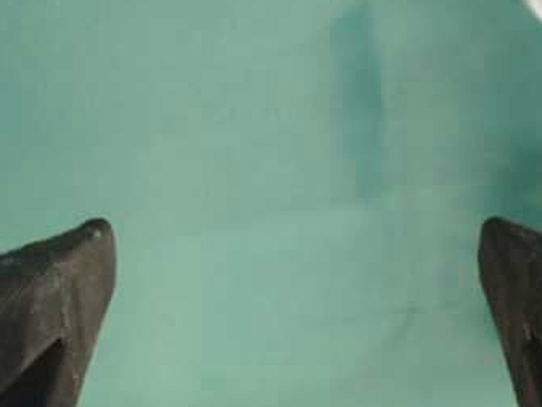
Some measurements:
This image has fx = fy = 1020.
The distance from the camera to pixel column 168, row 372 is 17.4 in.
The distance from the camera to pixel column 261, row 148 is 15.6 in.
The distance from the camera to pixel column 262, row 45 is 14.9 in.
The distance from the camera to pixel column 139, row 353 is 17.1 in.
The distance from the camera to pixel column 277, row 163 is 15.8 in.
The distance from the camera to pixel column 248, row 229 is 16.2 in.
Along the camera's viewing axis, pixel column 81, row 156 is 15.4 in out.
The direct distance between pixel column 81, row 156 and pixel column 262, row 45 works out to 3.2 in.
